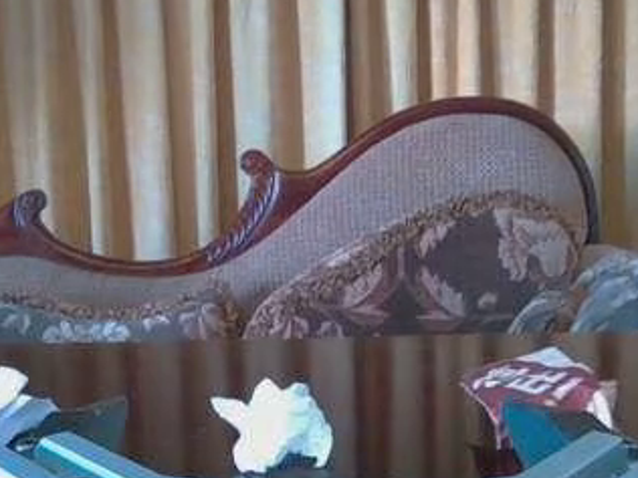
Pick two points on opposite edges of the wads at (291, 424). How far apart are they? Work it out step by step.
Physical size ≈ 5.8 cm
Edge pixels: (233, 446), (324, 412)
Apparent size = √((324 - 233)² + (446 - 412)²) = 97 px
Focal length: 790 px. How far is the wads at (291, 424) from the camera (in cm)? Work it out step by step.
Distance = focal length · physical size / apparent size = 790 · 5.8 / 97 = 47.2 cm
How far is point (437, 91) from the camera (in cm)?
244.1
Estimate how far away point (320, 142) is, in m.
2.394
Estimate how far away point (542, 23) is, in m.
2.403
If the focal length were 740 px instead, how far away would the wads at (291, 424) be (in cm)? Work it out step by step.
Distance = focal length · physical size / apparent size = 740 · 5.8 / 97 = 44.2 cm
